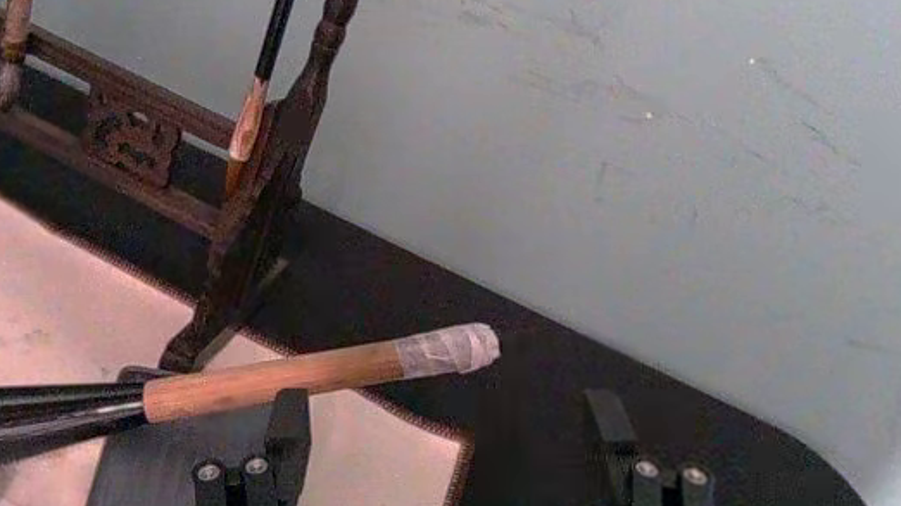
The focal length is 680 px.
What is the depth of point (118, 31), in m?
0.49
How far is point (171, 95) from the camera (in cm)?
31.2
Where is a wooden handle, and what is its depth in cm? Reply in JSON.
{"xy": [459, 349], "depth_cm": 22.3}
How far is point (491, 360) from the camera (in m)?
0.23
